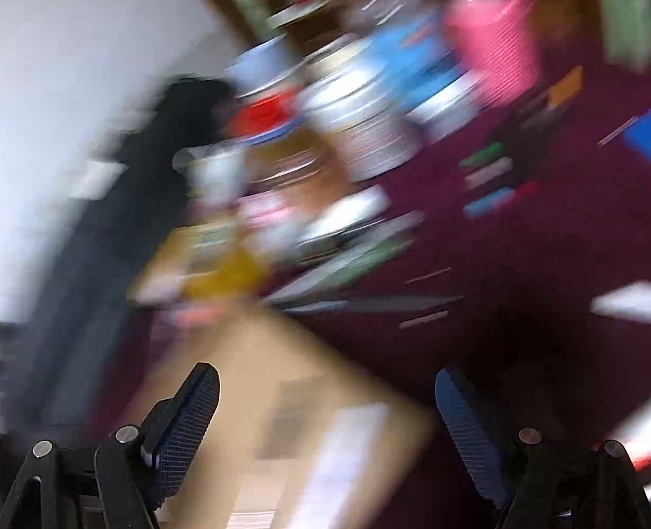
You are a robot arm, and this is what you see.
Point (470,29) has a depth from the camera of 276 mm.
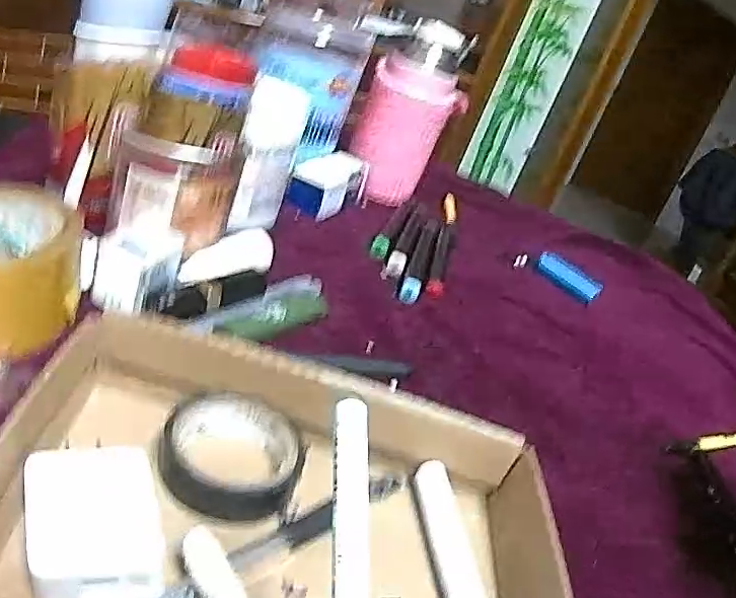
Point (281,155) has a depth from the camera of 451 mm.
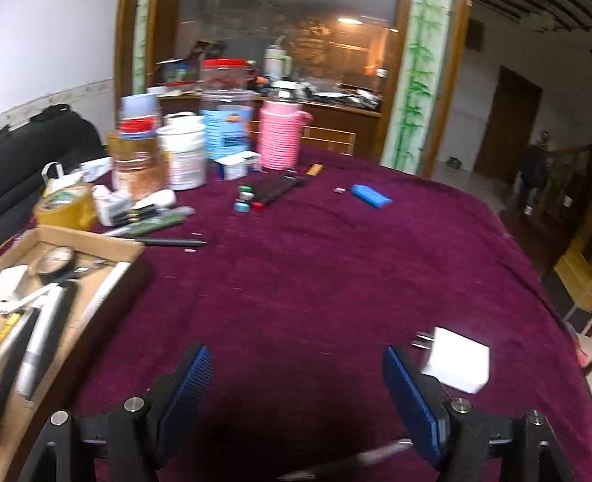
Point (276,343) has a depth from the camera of 232 mm.
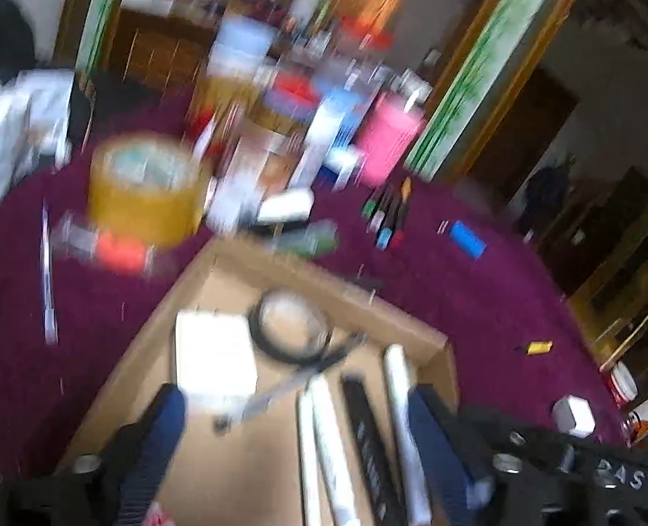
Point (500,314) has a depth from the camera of 495 mm.
